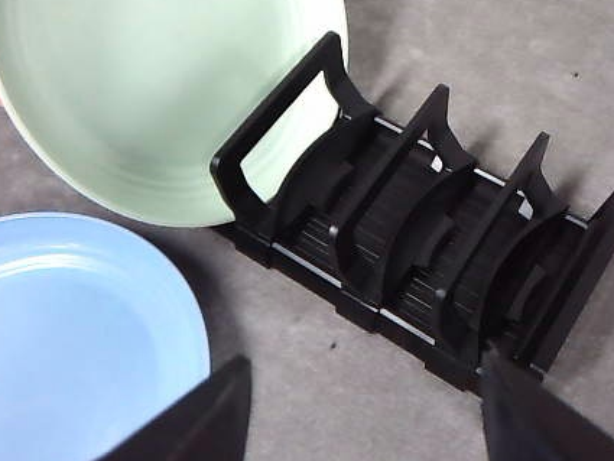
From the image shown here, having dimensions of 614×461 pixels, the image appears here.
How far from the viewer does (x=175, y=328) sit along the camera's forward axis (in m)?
0.340

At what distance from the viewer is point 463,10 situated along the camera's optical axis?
451mm

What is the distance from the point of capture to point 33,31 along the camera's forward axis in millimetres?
299

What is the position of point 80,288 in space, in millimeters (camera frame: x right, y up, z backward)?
(-122, -31, -367)

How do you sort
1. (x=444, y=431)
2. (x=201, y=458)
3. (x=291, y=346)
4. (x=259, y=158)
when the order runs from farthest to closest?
(x=259, y=158) > (x=291, y=346) > (x=444, y=431) > (x=201, y=458)

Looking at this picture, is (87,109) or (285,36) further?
(285,36)

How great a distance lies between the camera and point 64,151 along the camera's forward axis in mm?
304

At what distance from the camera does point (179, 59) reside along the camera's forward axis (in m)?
0.354

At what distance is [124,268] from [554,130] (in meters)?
0.268

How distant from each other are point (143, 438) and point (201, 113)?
28.9 cm

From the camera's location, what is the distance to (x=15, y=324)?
1.187 ft

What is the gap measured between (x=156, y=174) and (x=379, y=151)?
0.130 metres

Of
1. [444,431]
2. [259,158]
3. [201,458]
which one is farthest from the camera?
[259,158]

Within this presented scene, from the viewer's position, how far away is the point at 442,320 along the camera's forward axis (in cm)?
28.9

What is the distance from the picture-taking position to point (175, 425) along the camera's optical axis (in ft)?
0.313

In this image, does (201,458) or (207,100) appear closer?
(201,458)

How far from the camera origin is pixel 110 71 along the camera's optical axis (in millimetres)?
330

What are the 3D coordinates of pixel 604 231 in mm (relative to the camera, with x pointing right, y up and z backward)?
(131, -1, -278)

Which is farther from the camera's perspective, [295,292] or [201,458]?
[295,292]

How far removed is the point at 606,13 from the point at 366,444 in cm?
33.4

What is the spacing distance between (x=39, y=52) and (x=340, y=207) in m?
0.170

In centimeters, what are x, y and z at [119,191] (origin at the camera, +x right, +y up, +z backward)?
(-9.0, 1.9, -32.3)

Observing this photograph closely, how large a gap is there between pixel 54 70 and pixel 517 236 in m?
0.238
